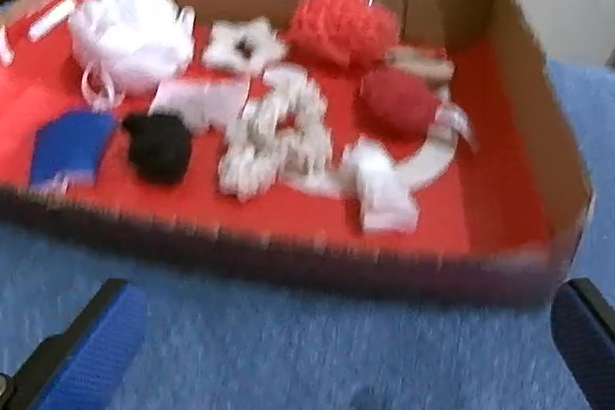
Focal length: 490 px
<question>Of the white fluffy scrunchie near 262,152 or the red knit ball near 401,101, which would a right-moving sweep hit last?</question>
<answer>the red knit ball</answer>
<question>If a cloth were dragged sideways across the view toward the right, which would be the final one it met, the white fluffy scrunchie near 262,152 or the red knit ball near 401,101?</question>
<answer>the red knit ball</answer>
